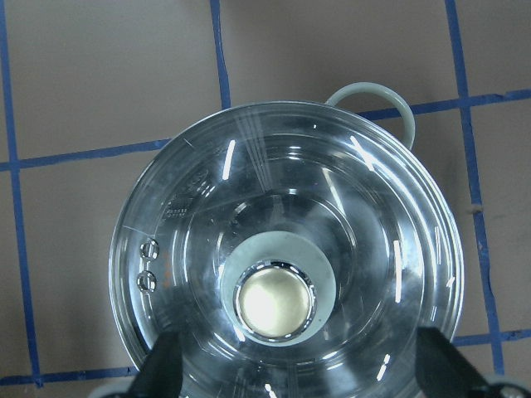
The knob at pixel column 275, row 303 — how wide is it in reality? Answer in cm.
approximately 6.6 centimetres

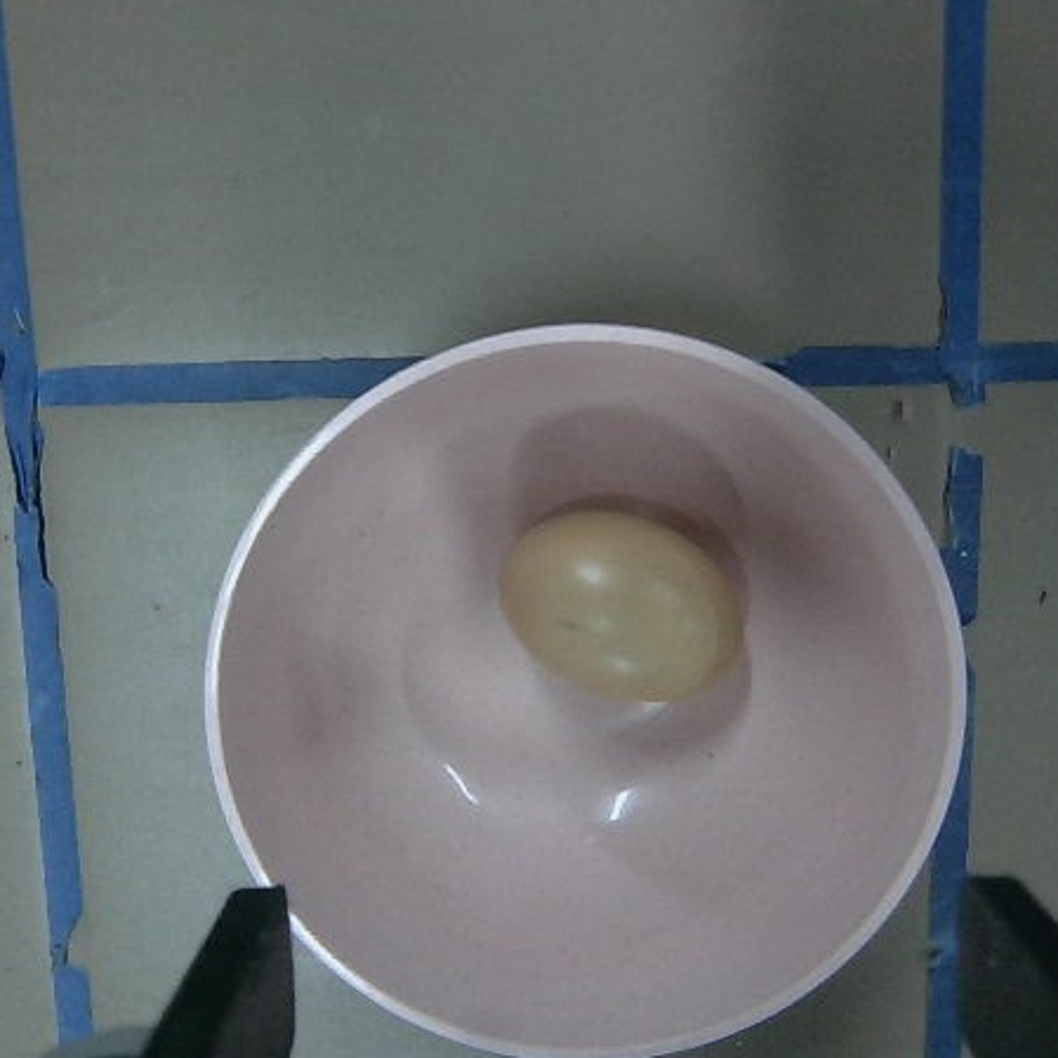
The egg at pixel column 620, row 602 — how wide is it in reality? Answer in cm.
approximately 5.6 centimetres

